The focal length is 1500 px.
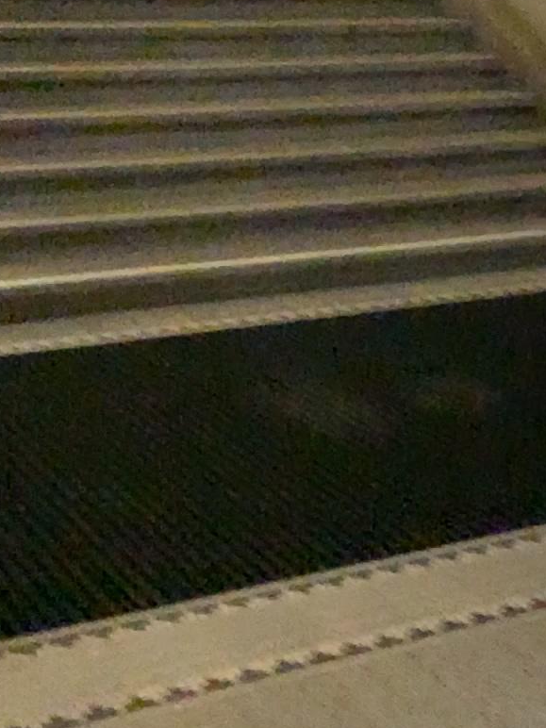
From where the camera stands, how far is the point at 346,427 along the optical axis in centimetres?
433

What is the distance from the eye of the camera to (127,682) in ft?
9.52

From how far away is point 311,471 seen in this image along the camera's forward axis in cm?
401

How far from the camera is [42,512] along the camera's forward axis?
3.69m

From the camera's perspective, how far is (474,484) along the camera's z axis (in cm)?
392

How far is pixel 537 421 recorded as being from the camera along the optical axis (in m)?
4.39

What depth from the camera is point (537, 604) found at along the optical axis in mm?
3263

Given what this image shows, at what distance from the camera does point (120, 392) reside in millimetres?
4621
